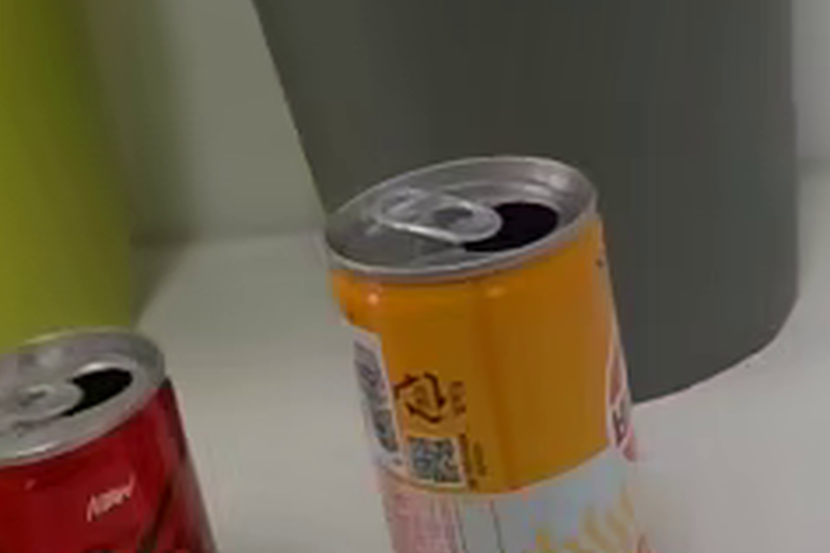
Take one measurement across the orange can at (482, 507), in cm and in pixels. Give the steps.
True span ~ 4.8 cm
Edge pixels: (391, 523), (637, 481)
Span in pixels = sqrt((637 - 391)**2 + (523 - 481)**2) = 250 px
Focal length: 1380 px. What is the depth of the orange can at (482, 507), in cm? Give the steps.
Depth = focal length * true span / span in pixels = 1380 * 4.8 / 250 = 26.5 cm
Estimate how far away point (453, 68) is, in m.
0.398
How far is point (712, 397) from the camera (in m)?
0.431
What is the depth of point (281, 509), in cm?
41.7
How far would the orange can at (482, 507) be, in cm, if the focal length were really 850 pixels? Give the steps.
Depth = focal length * true span / span in pixels = 850 * 4.8 / 250 = 16.3 cm
